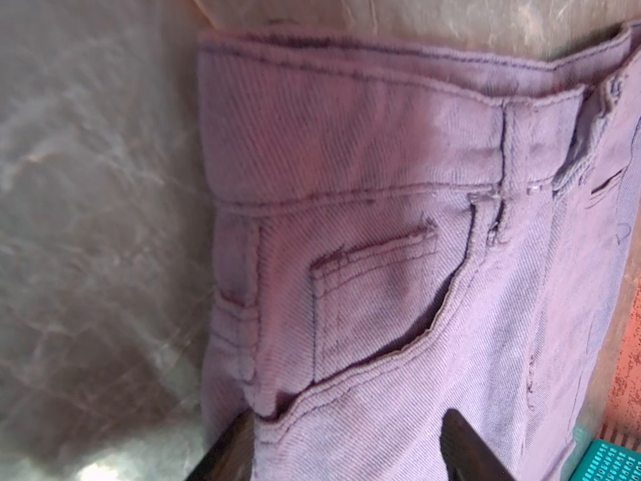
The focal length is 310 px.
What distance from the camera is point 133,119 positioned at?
0.070 metres

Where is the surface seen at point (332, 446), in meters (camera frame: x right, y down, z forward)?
(0.005, 0.075, 0.118)

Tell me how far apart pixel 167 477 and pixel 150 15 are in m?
0.111

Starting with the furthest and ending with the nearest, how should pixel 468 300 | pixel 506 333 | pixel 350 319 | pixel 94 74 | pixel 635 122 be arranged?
pixel 635 122, pixel 506 333, pixel 468 300, pixel 350 319, pixel 94 74

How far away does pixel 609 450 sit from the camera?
53.2 cm

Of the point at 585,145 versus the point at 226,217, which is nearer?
the point at 226,217

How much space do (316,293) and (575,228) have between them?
0.690 feet

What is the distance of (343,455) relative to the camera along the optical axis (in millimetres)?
122

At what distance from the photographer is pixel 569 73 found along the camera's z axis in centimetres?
15.0

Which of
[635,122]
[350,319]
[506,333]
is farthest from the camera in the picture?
[635,122]

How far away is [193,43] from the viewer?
72mm

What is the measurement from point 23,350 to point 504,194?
16.1 centimetres

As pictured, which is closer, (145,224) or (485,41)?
(145,224)

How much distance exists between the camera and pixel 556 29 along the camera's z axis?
14.4 centimetres

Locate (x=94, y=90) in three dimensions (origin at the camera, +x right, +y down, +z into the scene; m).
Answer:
(-0.043, -0.027, 0.066)

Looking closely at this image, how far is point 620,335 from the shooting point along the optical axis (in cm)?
44.7

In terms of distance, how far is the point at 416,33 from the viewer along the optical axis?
0.334 feet

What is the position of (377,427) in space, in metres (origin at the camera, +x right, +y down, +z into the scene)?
(0.025, 0.076, 0.129)

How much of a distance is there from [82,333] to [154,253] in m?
0.022

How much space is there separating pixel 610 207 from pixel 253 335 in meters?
0.317

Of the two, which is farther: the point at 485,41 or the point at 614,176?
the point at 614,176

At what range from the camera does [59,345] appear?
72 mm

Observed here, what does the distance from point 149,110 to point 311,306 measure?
0.062 meters
